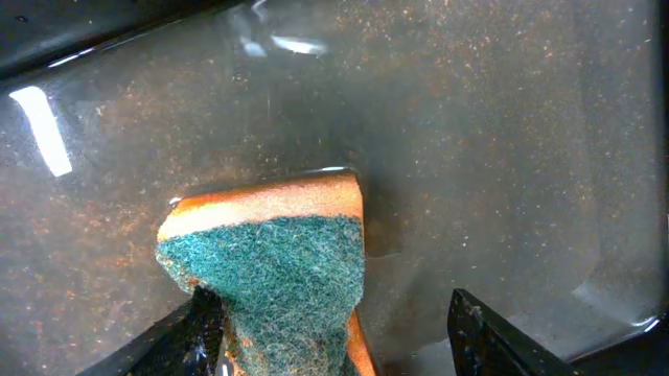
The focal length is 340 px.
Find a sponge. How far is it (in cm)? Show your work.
Position in the image: (261, 241)
Edges: (180, 286), (362, 273)
Apparent size = sqrt((362 - 180)^2 + (286 - 273)^2) = 182 px
Physical size ≈ 4.8 cm
Distance from the camera = focal length * physical size / apparent size = 340 * 4.8 / 182 = 9.0 cm
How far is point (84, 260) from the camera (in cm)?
10.9
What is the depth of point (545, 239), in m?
0.13
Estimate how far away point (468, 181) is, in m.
0.12
